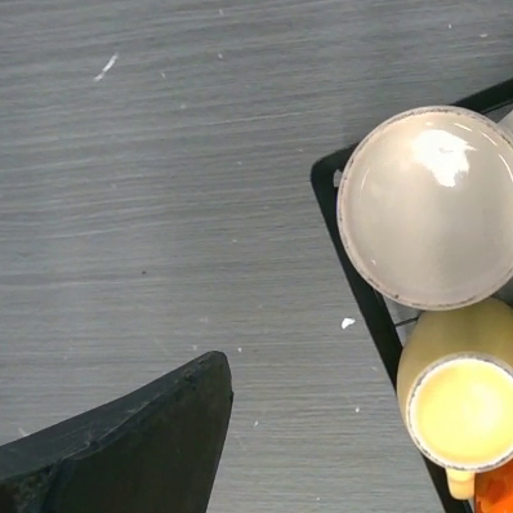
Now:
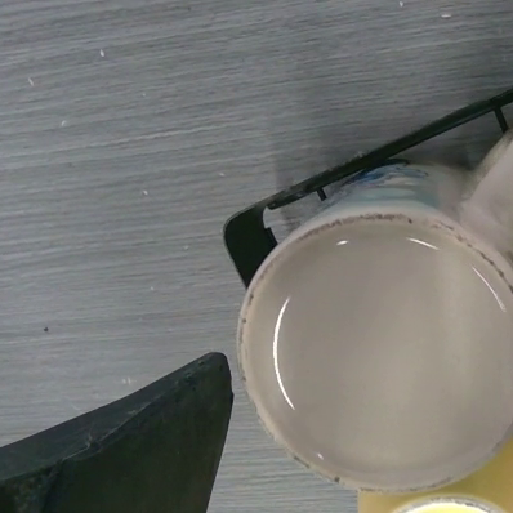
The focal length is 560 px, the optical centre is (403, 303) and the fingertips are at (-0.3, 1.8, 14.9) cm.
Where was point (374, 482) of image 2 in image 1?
[422, 298]
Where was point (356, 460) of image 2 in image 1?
[410, 284]
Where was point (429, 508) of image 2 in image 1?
[456, 363]
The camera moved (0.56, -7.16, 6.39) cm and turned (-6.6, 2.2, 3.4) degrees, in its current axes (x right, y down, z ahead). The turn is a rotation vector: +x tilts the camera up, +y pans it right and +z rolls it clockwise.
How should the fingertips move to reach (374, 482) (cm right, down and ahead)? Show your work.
In image 1: (422, 298)
Lens distortion: small
Without the rotation = (422, 298) rotated by (6.6, -2.2, -3.4) degrees = (398, 233)
Disparity in y = 233 - 482 = -249 px
Pixels from centre = 233 - 303 = -70 px
Depth = (focal length * move down - pixels from centre * move ahead) / disparity = (560 * (-7.16) - (-70) * 6.39) / (-249) = (-4009.6 - (-447.3)) / (-249) = -3562.3 / (-249) = 14.3 cm
Right of the camera = (x - centre x) * depth / focal length = (374 - 403) * 14.3 / 560 = -0.7 cm
Down from the camera = (y - centre y) * depth / focal length = (482 - 303) * 14.3 / 560 = 4.6 cm
Offset = (right, down, depth) - fingertips = (-0.7, 4.6, 14.3) - (-0.3, 1.8, 14.9) = (-0.4, 2.8, -0.6) cm
Between the fingers? maybe
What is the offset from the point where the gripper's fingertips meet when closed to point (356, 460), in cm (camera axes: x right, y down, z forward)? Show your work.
In image 1: (410, 284)
Lens distortion: small
Without the rotation = (410, 284) rotated by (6.6, -2.2, -3.4) degrees = (385, 219)
Disparity in y = 219 - 460 = -241 px
Pixels from centre = 219 - 303 = -84 px
Depth = (focal length * move down - pixels from centre * move ahead) / disparity = (560 * (-7.16) - (-84) * 6.39) / (-241) = (-4009.6 - (-536.76)) / (-241) = -3472.84 / (-241) = 14.4 cm
Right of the camera = (x - centre x) * depth / focal length = (356 - 403) * 14.4 / 560 = -1.2 cm
Down from the camera = (y - centre y) * depth / focal length = (460 - 303) * 14.4 / 560 = 4.0 cm
Offset = (right, down, depth) - fingertips = (-1.2, 4.0, 14.4) - (-0.3, 1.8, 14.9) = (-0.9, 2.2, -0.5) cm
Between the fingers? maybe
